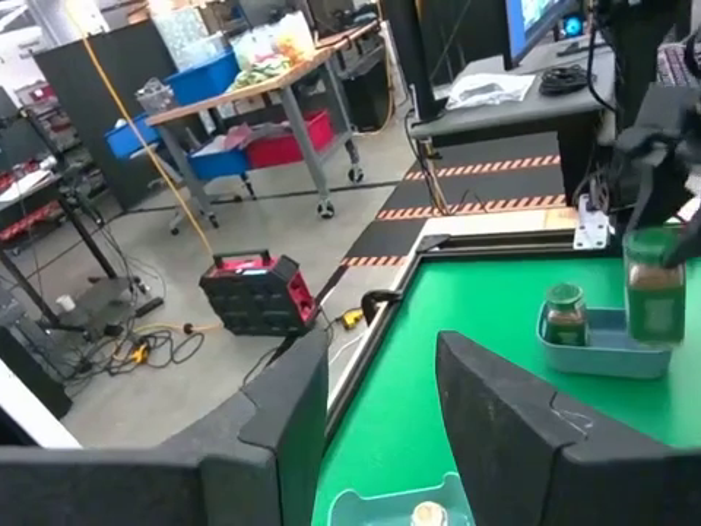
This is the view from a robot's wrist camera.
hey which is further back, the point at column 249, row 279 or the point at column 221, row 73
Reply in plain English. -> In this photo, of the point at column 249, row 279 and the point at column 221, row 73, the more distant one is the point at column 221, row 73.
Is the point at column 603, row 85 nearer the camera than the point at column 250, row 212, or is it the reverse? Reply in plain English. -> Of the point at column 603, row 85 and the point at column 250, row 212, nearest the camera position is the point at column 603, row 85.
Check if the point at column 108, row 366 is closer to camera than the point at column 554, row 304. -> No
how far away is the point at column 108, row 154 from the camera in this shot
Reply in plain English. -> The distance from the camera to the point at column 108, row 154 is 4.89 m.
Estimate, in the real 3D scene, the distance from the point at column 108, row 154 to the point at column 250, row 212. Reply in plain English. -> The 3D distance between the point at column 108, row 154 and the point at column 250, row 212 comes to 1.99 m.
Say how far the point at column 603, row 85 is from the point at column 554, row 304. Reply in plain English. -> Measured in 3D, the distance from the point at column 603, row 85 to the point at column 554, row 304 is 0.71 m.
